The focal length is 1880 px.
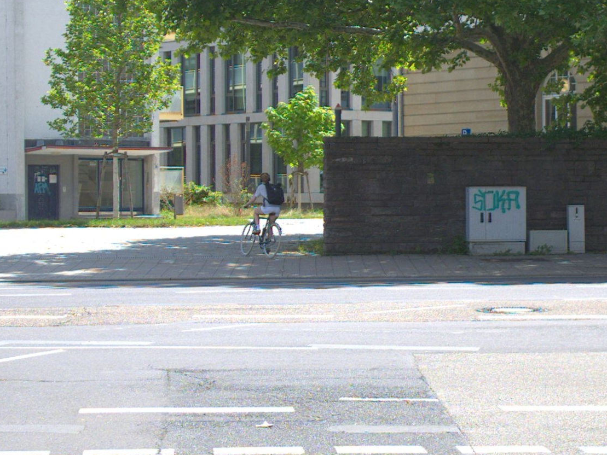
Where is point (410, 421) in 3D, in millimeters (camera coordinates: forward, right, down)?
(11877, 675, 1224)

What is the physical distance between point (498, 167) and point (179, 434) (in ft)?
87.2

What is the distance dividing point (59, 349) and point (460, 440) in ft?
21.4

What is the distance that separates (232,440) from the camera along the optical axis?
1095 cm

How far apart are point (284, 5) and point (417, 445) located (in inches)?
1207

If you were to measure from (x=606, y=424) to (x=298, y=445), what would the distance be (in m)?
2.23

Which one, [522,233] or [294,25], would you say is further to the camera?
[294,25]

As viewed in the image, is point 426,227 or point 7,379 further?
point 426,227

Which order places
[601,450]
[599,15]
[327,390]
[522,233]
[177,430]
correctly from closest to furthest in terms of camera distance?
[601,450]
[177,430]
[327,390]
[599,15]
[522,233]

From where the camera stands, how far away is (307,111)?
7964 centimetres

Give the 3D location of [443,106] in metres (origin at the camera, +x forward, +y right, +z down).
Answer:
(61.46, 4.58, -3.95)

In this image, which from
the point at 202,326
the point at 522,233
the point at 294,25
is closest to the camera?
the point at 202,326

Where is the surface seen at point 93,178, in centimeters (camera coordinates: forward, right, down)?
(6725, -754, -174)

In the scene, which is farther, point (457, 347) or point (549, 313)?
point (549, 313)

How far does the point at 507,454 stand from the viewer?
34.4 feet

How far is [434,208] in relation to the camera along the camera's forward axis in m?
37.3

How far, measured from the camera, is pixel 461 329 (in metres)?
18.4

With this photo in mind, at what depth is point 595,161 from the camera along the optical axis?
123 feet

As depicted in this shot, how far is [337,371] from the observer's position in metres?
15.0

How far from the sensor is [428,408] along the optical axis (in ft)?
40.8

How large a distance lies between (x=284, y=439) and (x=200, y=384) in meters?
3.25

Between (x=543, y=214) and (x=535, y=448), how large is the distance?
87.8ft

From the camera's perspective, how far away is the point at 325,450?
1064cm
